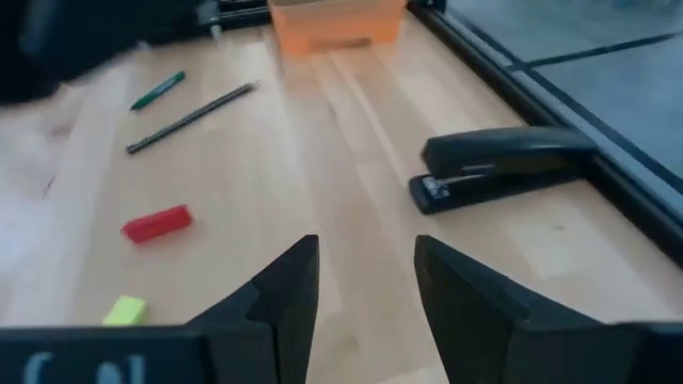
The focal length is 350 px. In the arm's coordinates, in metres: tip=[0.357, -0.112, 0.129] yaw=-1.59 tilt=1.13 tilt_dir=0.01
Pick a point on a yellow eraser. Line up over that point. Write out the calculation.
Yellow eraser: at (126, 314)
Where the gripper would land: (368, 380)
Gap right in the image ≈ -0.165 m
Gap up in the image ≈ 0.039 m
Image right, in the arm's axes = (cos(yaw), sin(yaw)) = (cos(-1.59), sin(-1.59)) = (-0.019, -1.000)
Image up, in the arm's axes = (-sin(yaw), cos(yaw)) = (1.000, -0.019)
Move = gap right * image right + gap up * image up = -0.165 * (-0.019, -1.000) + 0.039 * (1.000, -0.019) = (0.042, 0.164) m
Goal = tip + move = (0.357, -0.112) + (0.042, 0.164) = (0.399, 0.052) m
Length of the move = sqrt(0.042^2 + 0.164^2) = 0.169 m
Lined up to begin with (within 0.02 m)? 0.169 >= 0.02, so no
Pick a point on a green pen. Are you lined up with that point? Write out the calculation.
Green pen: at (145, 100)
Where the gripper would land: (368, 380)
Gap right in the image ≈ -0.251 m
Gap up in the image ≈ 0.297 m
Image right, in the arm's axes = (cos(yaw), sin(yaw)) = (cos(-1.59), sin(-1.59)) = (-0.019, -1.000)
Image up, in the arm's axes = (-sin(yaw), cos(yaw)) = (1.000, -0.019)
Move = gap right * image right + gap up * image up = -0.251 * (-0.019, -1.000) + 0.297 * (1.000, -0.019) = (0.302, 0.245) m
Goal = tip + move = (0.357, -0.112) + (0.302, 0.245) = (0.659, 0.133) m
Length of the move = sqrt(0.302^2 + 0.245^2) = 0.389 m
Lined up (within 0.02 m)? 0.389 >= 0.02, so no
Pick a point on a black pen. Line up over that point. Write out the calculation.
Black pen: at (133, 148)
Where the gripper would land: (368, 380)
Gap right in the image ≈ -0.231 m
Gap up in the image ≈ 0.213 m
Image right, in the arm's axes = (cos(yaw), sin(yaw)) = (cos(-1.59), sin(-1.59)) = (-0.019, -1.000)
Image up, in the arm's axes = (-sin(yaw), cos(yaw)) = (1.000, -0.019)
Move = gap right * image right + gap up * image up = -0.231 * (-0.019, -1.000) + 0.213 * (1.000, -0.019) = (0.217, 0.227) m
Goal = tip + move = (0.357, -0.112) + (0.217, 0.227) = (0.574, 0.115) m
Length of the move = sqrt(0.217^2 + 0.227^2) = 0.314 m
Lined up to begin with (within 0.02 m)? 0.314 >= 0.02, so no
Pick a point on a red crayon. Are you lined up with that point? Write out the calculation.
Red crayon: at (169, 220)
Where the gripper would land: (368, 380)
Gap right in the image ≈ -0.157 m
Gap up in the image ≈ 0.114 m
Image right, in the arm's axes = (cos(yaw), sin(yaw)) = (cos(-1.59), sin(-1.59)) = (-0.019, -1.000)
Image up, in the arm's axes = (-sin(yaw), cos(yaw)) = (1.000, -0.019)
Move = gap right * image right + gap up * image up = -0.157 * (-0.019, -1.000) + 0.114 * (1.000, -0.019) = (0.117, 0.155) m
Goal = tip + move = (0.357, -0.112) + (0.117, 0.155) = (0.474, 0.043) m
Length of the move = sqrt(0.117^2 + 0.155^2) = 0.194 m
Lined up (within 0.02 m)? 0.194 >= 0.02, so no
